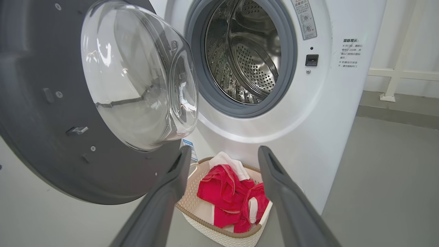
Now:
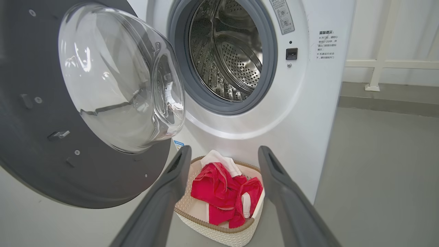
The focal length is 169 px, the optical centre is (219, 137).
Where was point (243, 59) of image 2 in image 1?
[257, 62]
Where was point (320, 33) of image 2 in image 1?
[344, 40]
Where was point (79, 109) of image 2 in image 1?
[96, 102]
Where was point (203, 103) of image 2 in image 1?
[215, 104]
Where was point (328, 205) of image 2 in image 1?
[337, 216]
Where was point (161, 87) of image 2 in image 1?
[176, 86]
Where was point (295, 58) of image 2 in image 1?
[315, 64]
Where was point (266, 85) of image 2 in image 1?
[282, 90]
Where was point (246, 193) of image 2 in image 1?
[253, 198]
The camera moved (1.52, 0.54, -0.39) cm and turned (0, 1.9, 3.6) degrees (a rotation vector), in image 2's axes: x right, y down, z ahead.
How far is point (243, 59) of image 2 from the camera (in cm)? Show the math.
Same point in image 1: (257, 62)
Lens distortion: small
Corrected for the turn = (257, 62) rotated by (0, -1.9, -3.6) degrees = (246, 60)
Parallax in x = 246 − 243 = 3 px, too small to triangulate
Depth ≈ 77.6 cm
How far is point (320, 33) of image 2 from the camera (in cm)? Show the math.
Same point in image 1: (344, 40)
Lens distortion: small
Corrected for the turn = (344, 40) rotated by (0, -1.9, -3.6) degrees = (329, 35)
Parallax in x = 329 − 320 = 9 px, too small to triangulate
Depth ≈ 28.1 cm
